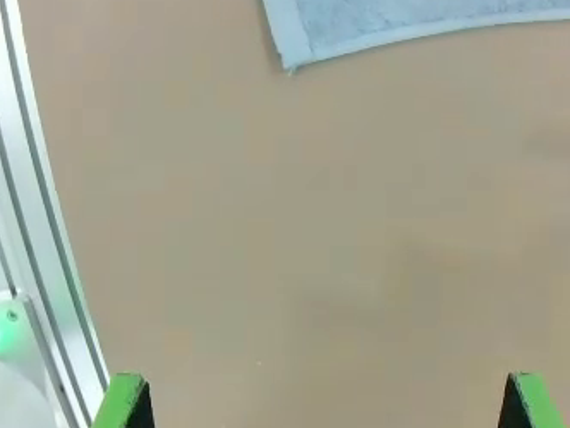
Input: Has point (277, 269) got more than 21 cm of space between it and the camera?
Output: Yep
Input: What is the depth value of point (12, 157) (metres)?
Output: Somewhere near 0.509 m.
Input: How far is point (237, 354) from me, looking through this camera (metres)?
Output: That's 0.394 m.
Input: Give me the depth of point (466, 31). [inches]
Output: 13.4 in or so.
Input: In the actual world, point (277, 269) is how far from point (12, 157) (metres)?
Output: My estimate is 0.280 m.
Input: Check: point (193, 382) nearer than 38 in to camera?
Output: Yep
